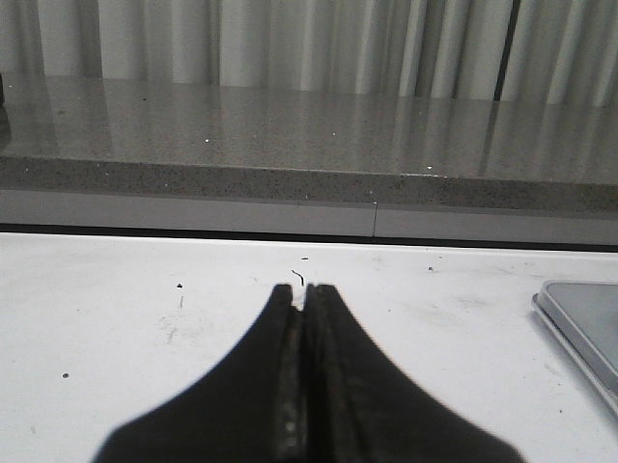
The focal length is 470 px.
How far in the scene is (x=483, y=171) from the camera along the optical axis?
1.960ft

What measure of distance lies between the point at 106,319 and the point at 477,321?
344mm

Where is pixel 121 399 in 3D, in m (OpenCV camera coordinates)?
(-0.135, 0.136, 0.341)

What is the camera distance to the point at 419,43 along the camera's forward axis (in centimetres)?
111.7

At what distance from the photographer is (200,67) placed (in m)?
1.12

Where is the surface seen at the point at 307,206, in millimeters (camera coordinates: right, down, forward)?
(-3, -4, 591)

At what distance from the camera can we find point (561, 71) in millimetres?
1146

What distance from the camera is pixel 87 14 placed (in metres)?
1.08

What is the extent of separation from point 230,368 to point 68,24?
1.20m

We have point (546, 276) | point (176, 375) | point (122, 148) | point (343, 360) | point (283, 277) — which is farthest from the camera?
point (122, 148)

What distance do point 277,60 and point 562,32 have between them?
2.206 ft

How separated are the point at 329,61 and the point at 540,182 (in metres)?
0.70

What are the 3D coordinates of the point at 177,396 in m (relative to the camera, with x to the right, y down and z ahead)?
(-0.019, 0.027, 0.069)

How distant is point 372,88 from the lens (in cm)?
114.9

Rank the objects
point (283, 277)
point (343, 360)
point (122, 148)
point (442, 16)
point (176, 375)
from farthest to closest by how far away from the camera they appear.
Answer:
point (442, 16) → point (122, 148) → point (283, 277) → point (176, 375) → point (343, 360)

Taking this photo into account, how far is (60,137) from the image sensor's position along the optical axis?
0.63 metres

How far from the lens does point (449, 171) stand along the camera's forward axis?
590 mm

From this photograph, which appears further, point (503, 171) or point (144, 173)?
point (503, 171)

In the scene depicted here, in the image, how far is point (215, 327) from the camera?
426mm

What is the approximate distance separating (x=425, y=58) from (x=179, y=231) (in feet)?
2.67

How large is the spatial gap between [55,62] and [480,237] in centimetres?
99.3

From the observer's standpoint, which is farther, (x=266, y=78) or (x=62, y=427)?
(x=266, y=78)

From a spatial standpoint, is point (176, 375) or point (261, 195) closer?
point (176, 375)
